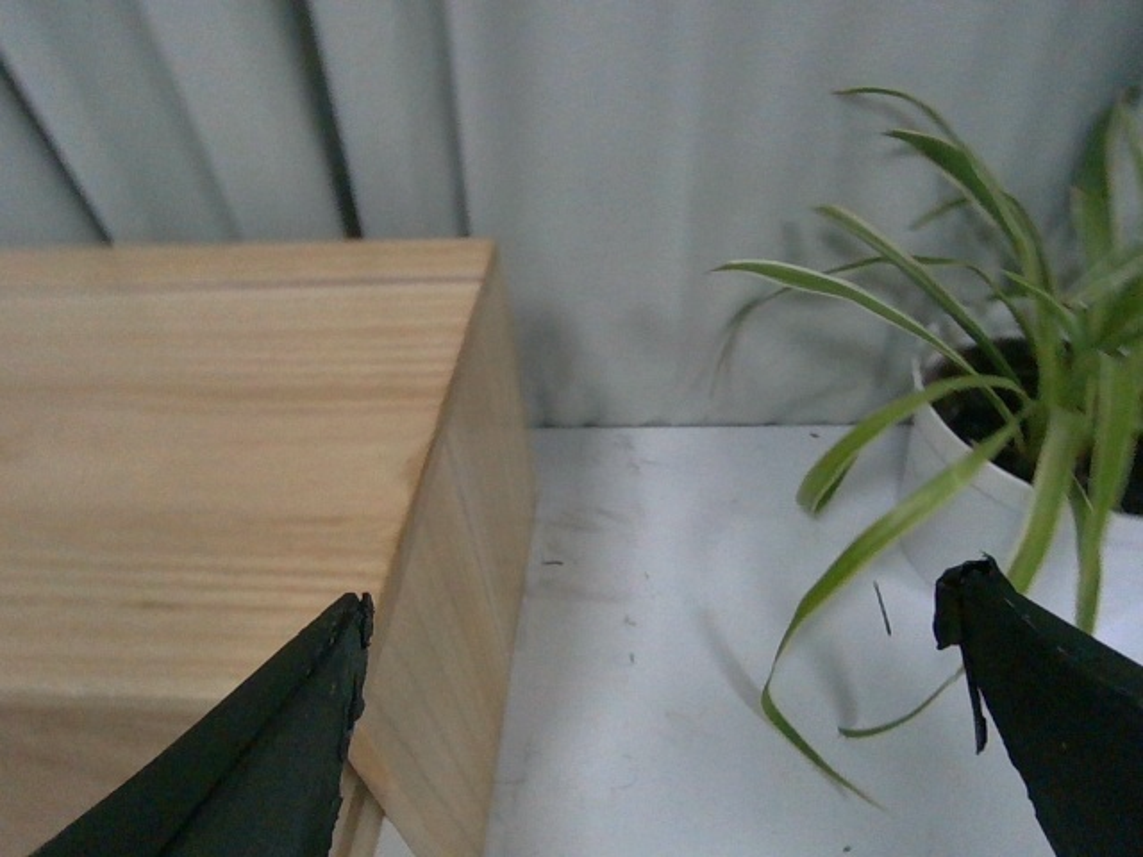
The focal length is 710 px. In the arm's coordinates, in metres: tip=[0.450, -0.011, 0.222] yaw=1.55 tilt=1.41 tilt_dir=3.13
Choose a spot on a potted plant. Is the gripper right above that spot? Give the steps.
Potted plant: at (1009, 388)
Spot straight below the gripper: (613, 851)
Gap right in the picture ≈ 0.213 m
Gap up in the picture ≈ 0.236 m
Picture right, in the arm's axes = (cos(yaw), sin(yaw)) = (cos(1.55), sin(1.55)) = (0.021, 1.000)
Picture up, in the arm's axes = (-sin(yaw), cos(yaw)) = (-1.000, 0.021)
Move = gap right · picture right + gap up · picture up = 0.213 · (0.021, 1.000) + 0.236 · (-1.000, 0.021) = (-0.232, 0.218) m
Target = tip + move = (0.450, -0.011) + (-0.232, 0.218) = (0.218, 0.207) m
Distance to move = √((-0.232)² + 0.218²) = 0.318 m
Lined up (within 0.02 m)? 0.318 ≥ 0.02, so no
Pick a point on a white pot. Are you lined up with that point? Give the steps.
White pot: at (977, 522)
Spot straight below the gripper: (613, 851)
Gap right in the picture ≈ 0.202 m
Gap up in the picture ≈ 0.200 m
Picture right, in the arm's axes = (cos(yaw), sin(yaw)) = (cos(1.55), sin(1.55)) = (0.021, 1.000)
Picture up, in the arm's axes = (-sin(yaw), cos(yaw)) = (-1.000, 0.021)
Move = gap right · picture right + gap up · picture up = 0.202 · (0.021, 1.000) + 0.200 · (-1.000, 0.021) = (-0.196, 0.206) m
Target = tip + move = (0.450, -0.011) + (-0.196, 0.206) = (0.254, 0.195) m
Distance to move = √((-0.196)² + 0.206²) = 0.284 m
Lined up (within 0.02 m)? 0.284 ≥ 0.02, so no
